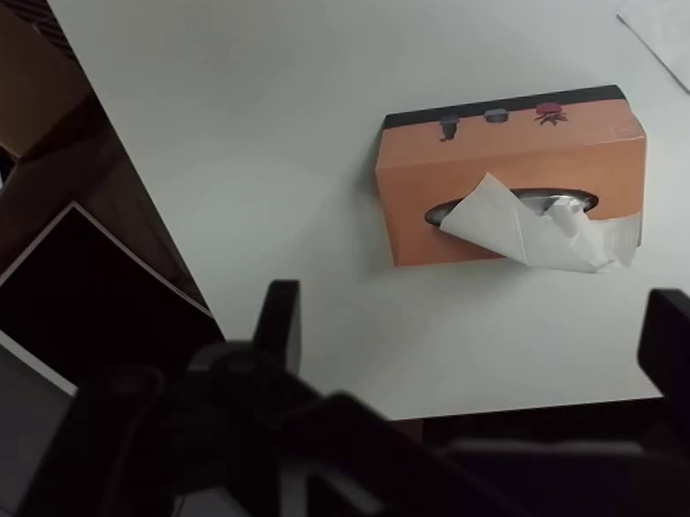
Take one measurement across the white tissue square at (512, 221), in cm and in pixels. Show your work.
Real size ≈ 17.0 cm
Endpoints: (444, 208), (639, 245)
Size in pixels = √((639 − 444)² + (245 − 208)²) = 198 px
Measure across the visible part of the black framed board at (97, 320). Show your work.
Real size ≈ 38.0 cm
Endpoints: (49, 380), (145, 263)
Size in pixels = √((145 − 49)² + (380 − 263)²) = 151 px
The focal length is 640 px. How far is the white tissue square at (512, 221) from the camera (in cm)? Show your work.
Distance from the camera = focal length × real size / size in pixels = 640 × 17.0 / 198 = 54.9 cm
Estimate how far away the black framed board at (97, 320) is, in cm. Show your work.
Distance from the camera = focal length × real size / size in pixels = 640 × 38.0 / 151 = 161.1 cm
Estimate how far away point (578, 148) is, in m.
0.549
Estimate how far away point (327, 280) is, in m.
0.828
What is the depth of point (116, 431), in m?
0.095
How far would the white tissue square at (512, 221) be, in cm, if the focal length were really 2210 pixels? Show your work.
Distance from the camera = focal length × real size / size in pixels = 2210 × 17.0 / 198 = 189.7 cm
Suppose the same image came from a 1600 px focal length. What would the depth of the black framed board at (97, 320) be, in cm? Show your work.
Distance from the camera = focal length × real size / size in pixels = 1600 × 38.0 / 151 = 402.6 cm
